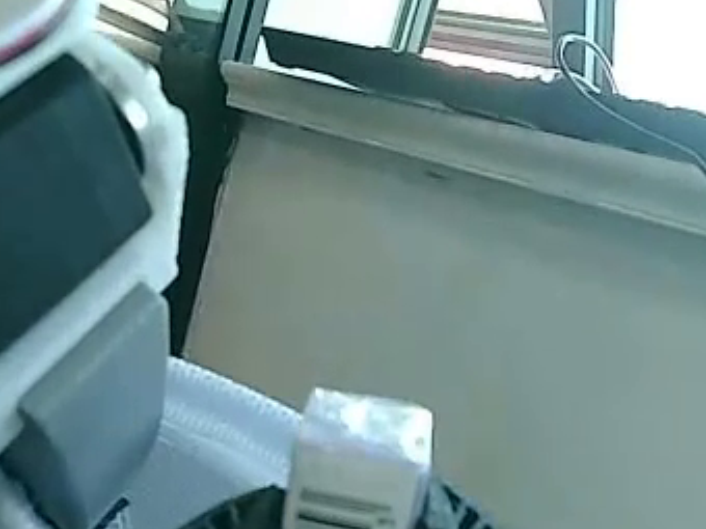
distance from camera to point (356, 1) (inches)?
28.9 inches
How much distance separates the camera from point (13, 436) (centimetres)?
13.2 centimetres
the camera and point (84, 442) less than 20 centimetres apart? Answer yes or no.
yes
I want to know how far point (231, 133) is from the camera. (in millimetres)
674 millimetres
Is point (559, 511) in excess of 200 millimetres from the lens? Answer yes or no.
yes
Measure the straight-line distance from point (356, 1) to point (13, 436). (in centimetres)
64.4 centimetres
